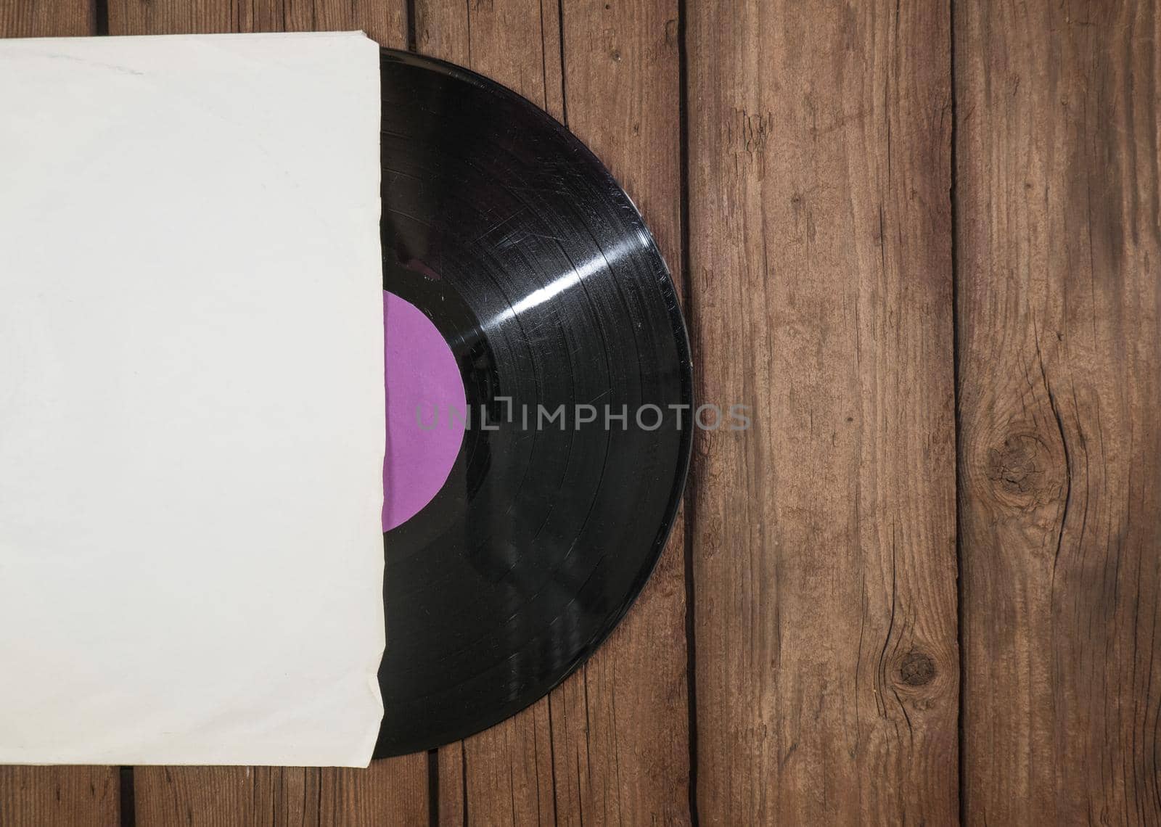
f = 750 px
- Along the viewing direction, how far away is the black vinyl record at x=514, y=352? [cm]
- ~31.2cm.
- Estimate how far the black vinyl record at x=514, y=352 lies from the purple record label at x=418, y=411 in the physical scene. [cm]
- ~4.8cm.
